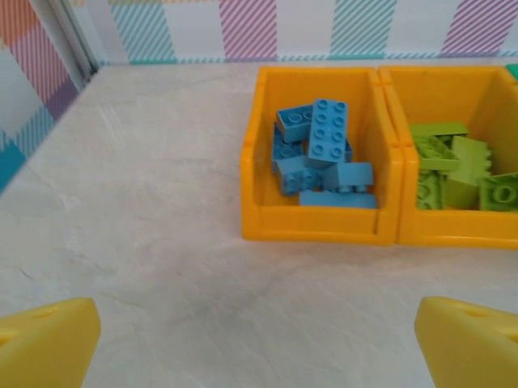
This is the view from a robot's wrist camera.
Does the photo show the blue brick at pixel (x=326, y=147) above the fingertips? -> Yes.
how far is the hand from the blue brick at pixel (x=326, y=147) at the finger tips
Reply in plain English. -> Straight-line range from the fingertips to the blue brick at pixel (x=326, y=147): 0.210 m.
